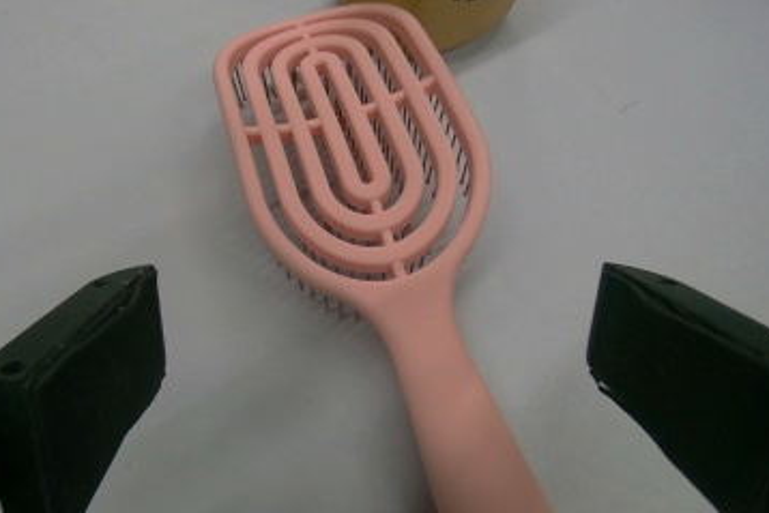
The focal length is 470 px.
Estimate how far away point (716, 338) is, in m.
0.07
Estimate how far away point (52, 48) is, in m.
0.21
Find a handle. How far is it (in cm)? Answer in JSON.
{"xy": [475, 466], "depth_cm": 10.9}
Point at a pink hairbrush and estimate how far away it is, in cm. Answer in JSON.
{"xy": [355, 136], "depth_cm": 14.5}
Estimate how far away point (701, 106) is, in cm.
19.9
